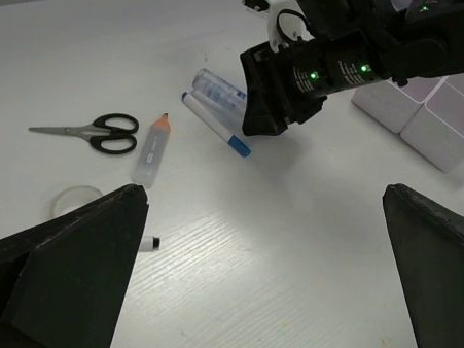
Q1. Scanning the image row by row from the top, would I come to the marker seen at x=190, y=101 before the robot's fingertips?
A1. Yes.

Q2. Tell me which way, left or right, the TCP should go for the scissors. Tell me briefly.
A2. Left for the scissors.

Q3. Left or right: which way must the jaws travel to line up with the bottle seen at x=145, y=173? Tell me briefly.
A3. left

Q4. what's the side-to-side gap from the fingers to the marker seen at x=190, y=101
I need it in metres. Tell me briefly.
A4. From here, 0.109 m to the left.

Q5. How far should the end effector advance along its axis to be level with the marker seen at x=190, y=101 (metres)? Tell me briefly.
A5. 0.297 m forward.

